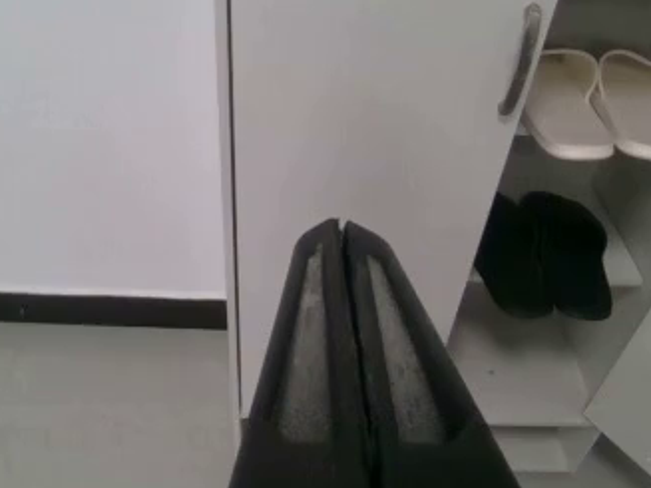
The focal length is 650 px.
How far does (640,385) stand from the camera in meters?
0.824

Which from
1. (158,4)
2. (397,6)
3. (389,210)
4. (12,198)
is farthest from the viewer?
(12,198)

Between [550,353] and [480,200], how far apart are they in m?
0.460

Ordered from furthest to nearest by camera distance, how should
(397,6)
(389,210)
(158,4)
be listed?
(158,4), (389,210), (397,6)

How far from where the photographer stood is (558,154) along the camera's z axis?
613 millimetres

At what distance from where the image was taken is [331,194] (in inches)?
24.01

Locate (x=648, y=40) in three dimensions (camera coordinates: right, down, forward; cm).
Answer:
(39.3, -24.8, 83.5)

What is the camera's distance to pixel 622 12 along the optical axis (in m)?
0.815

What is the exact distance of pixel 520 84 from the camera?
54.1 cm

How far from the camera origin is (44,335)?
109.3cm

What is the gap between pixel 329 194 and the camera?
2.001ft

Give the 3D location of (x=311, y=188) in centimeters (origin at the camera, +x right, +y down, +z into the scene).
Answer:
(-1.4, -5.1, 60.4)

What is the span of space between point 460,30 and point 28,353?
2.896ft

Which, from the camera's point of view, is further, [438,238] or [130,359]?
[130,359]

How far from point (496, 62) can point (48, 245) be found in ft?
2.474

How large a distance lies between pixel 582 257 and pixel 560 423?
25.1 centimetres

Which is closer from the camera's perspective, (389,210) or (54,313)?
(389,210)

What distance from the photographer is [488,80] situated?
544mm

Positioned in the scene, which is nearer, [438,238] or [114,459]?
[438,238]

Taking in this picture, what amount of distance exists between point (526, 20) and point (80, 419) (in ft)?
2.762

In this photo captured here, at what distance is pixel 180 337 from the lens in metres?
1.114

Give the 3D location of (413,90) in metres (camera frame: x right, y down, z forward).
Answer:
(0.070, -0.124, 0.545)

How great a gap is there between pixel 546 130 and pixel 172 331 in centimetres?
72.7
